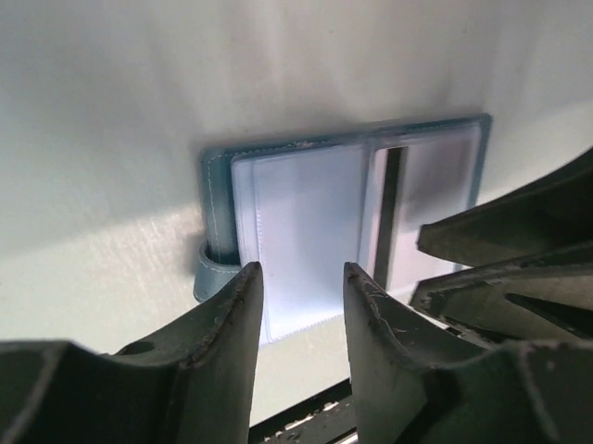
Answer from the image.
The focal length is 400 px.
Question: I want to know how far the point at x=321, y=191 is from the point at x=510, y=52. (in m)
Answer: 0.13 metres or so.

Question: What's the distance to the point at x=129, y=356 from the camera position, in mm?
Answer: About 72 millimetres from the camera.

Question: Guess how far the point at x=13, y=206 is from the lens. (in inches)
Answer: I'd estimate 6 inches.

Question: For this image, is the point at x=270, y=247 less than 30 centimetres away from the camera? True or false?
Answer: True

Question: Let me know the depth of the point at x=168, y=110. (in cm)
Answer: It's roughly 15 centimetres from the lens.

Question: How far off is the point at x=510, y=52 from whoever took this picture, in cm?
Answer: Roughly 20 centimetres.

